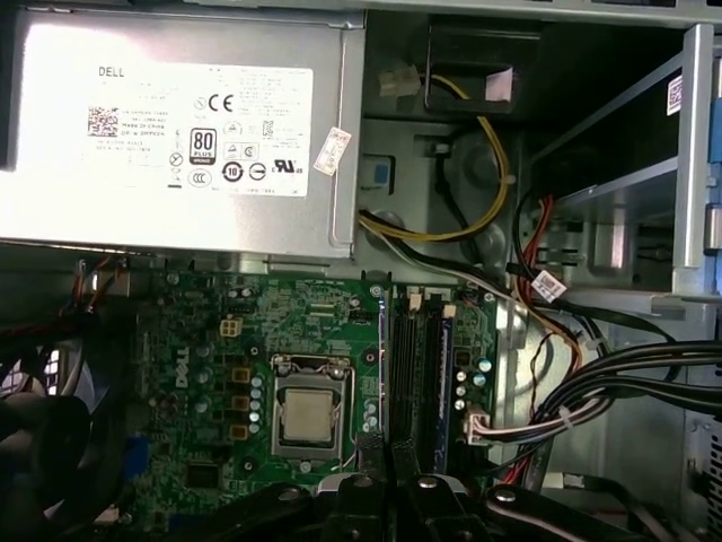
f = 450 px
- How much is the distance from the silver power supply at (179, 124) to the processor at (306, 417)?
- Close to 19.6 cm.
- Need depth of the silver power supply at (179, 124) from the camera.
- Estimated at 14.7 cm.
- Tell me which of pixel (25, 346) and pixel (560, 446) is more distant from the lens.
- My answer is pixel (560, 446).
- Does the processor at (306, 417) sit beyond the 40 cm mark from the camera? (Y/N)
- N.
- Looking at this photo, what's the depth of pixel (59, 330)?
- About 19.4 cm.
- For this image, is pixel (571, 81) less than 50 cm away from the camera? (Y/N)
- Y.
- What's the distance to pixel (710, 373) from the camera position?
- Depth: 29.3 cm.
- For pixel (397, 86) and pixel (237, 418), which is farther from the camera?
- Pixel (237, 418) is farther.
